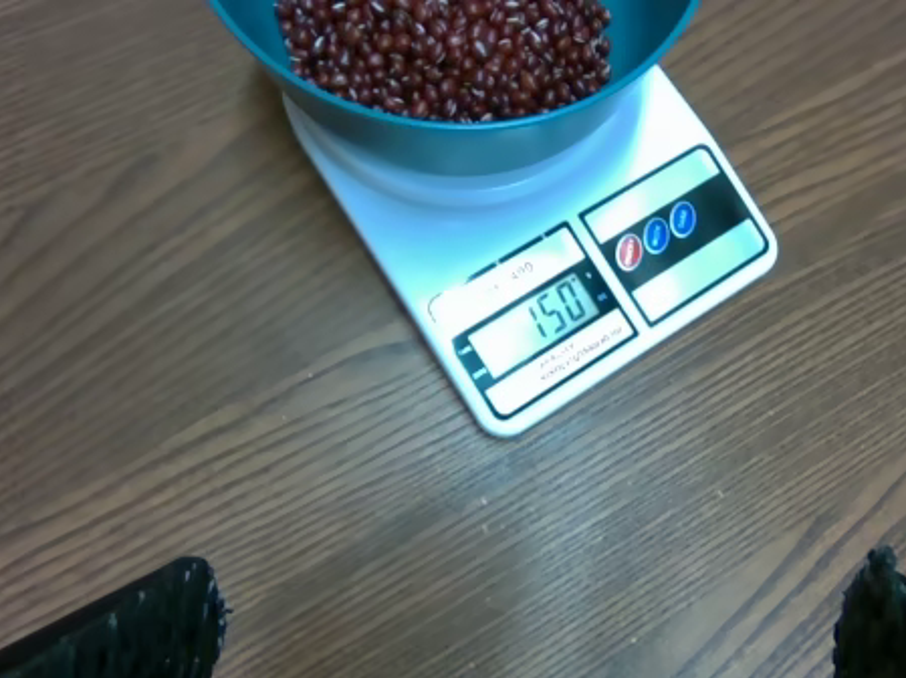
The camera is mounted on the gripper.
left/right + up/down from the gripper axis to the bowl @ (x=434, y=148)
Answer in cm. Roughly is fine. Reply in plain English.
It's 3 centimetres left and 4 centimetres up.
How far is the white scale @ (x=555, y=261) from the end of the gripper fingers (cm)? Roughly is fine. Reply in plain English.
It's 19 centimetres.
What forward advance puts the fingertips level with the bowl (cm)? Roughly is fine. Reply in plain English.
Roughly 14 centimetres.
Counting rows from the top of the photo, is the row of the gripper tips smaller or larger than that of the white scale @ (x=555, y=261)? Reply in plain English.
The row number is larger for the gripper tips.
